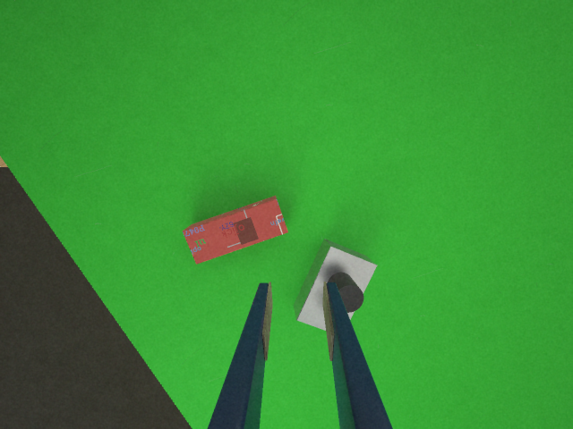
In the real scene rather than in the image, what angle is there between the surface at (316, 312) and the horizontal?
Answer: 0°
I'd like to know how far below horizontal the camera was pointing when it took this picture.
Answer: 80°
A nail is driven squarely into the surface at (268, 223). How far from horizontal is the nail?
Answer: 90°
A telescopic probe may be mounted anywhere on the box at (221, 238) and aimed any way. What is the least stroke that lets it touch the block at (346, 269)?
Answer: 4 centimetres
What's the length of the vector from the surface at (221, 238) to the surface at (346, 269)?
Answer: 11 centimetres
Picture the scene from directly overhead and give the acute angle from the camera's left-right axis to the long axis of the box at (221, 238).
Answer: 19°
